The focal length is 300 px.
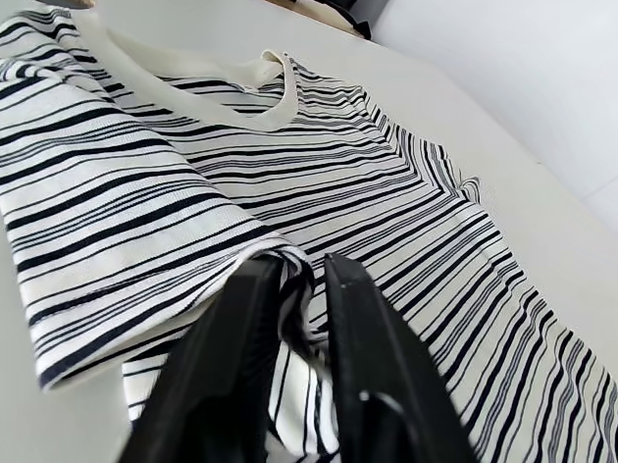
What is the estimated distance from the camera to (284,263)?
0.09m

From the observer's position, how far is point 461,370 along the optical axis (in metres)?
0.17

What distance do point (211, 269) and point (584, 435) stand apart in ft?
0.84

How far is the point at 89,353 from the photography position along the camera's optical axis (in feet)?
0.26

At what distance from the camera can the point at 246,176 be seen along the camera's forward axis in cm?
17.3

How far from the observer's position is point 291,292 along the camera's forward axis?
9.6 centimetres

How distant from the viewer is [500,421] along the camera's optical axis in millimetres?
156

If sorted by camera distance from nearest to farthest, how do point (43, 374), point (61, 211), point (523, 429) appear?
1. point (43, 374)
2. point (61, 211)
3. point (523, 429)

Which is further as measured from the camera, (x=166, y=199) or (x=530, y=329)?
(x=530, y=329)

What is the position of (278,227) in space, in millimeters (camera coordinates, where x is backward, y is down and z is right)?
(-160, -2, -17)

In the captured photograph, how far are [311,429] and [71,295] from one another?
84mm

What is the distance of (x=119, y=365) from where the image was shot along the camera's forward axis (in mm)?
86

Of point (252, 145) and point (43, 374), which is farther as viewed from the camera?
point (252, 145)

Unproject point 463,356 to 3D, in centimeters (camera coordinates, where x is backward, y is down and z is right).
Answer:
(-17.2, 7.4, 9.1)

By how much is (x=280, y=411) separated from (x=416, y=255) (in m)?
0.15

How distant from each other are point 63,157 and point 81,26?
9.7cm

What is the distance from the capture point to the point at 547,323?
0.807 ft

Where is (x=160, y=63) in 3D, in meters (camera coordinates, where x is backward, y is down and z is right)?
(-0.183, -0.100, -0.088)

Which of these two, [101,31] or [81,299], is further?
[101,31]

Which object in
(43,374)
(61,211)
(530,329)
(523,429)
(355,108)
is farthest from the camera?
(355,108)

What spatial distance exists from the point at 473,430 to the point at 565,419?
0.311 ft

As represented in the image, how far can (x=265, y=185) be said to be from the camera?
0.18 metres
